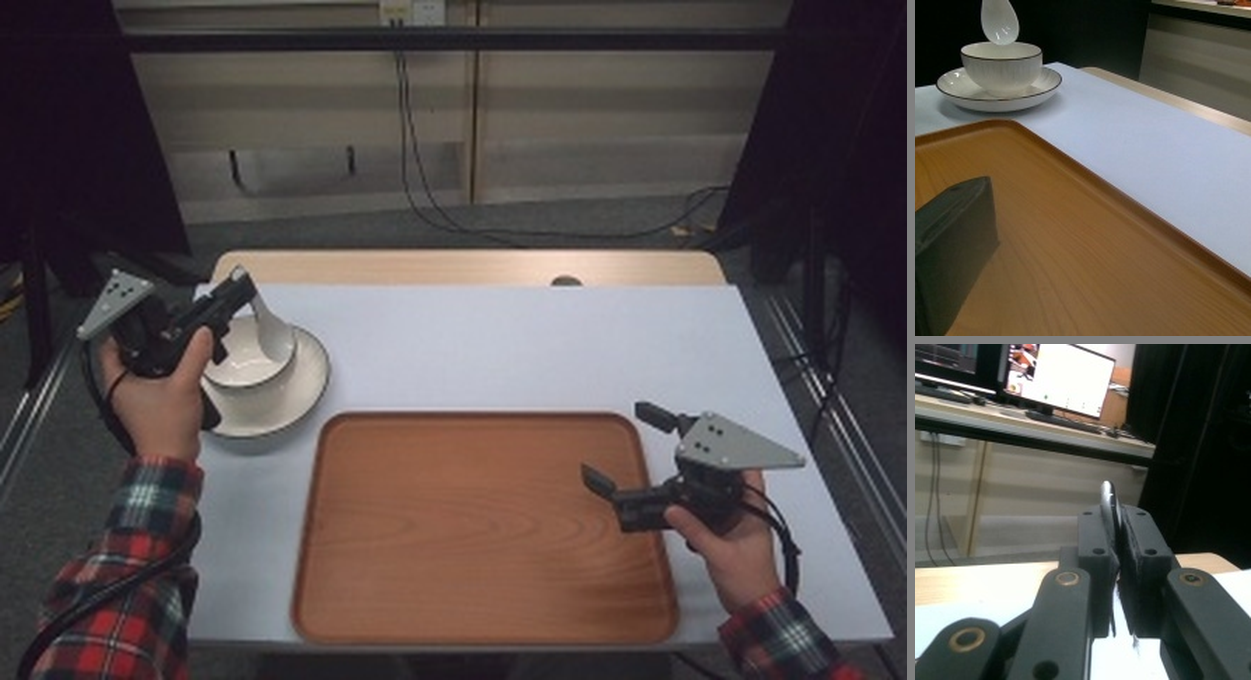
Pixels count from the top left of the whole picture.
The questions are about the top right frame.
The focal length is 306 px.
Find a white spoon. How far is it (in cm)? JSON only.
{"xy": [1000, 20], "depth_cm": 44.0}
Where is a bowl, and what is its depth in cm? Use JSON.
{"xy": [1001, 66], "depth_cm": 40.0}
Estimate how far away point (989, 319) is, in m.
0.177
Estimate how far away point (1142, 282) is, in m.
0.205
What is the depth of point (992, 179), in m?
0.290
